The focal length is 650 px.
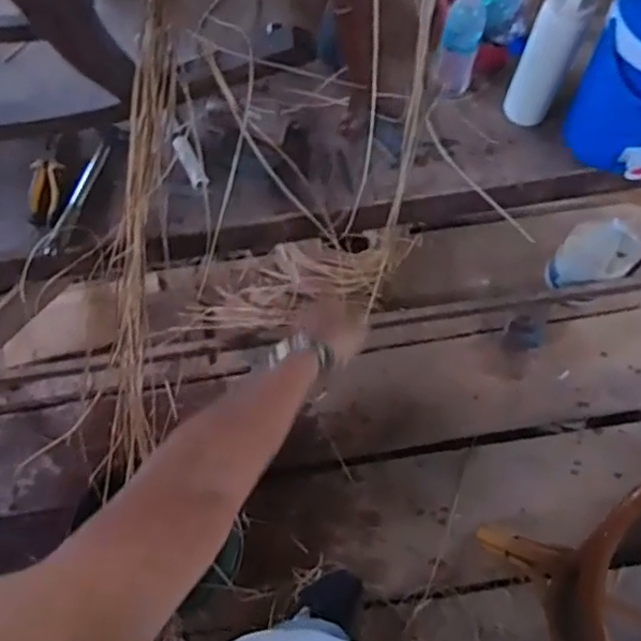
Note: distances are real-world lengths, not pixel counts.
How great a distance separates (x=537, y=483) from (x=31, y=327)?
1.230 metres

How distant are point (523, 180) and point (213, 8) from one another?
571 mm

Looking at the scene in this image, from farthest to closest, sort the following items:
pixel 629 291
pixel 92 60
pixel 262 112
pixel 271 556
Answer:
pixel 629 291 → pixel 271 556 → pixel 262 112 → pixel 92 60

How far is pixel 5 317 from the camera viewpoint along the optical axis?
3.933ft

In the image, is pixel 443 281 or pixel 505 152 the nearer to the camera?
pixel 505 152

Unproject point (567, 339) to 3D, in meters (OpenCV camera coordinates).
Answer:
(0.587, 0.045, 1.562)

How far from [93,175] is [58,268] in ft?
0.506

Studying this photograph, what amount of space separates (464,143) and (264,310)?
61.0cm

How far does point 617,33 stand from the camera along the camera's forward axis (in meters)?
0.824

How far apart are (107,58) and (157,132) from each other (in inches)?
4.44

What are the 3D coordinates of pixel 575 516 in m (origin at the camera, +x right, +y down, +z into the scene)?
(0.549, 0.422, 1.409)

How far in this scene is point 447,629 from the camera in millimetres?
1340

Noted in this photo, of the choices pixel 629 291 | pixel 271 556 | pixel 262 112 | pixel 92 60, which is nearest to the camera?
pixel 92 60

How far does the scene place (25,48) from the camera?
3.588 ft

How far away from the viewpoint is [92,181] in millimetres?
981

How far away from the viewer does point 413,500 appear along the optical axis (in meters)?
1.449

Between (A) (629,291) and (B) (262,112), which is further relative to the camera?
(A) (629,291)

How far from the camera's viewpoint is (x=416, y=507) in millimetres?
1443

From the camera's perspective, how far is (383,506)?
57.03 inches

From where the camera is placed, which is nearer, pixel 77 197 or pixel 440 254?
pixel 77 197

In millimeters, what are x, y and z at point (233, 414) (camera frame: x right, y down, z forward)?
(-76, 82, 569)

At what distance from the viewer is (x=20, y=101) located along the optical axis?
1125mm

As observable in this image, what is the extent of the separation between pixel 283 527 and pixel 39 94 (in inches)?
38.33
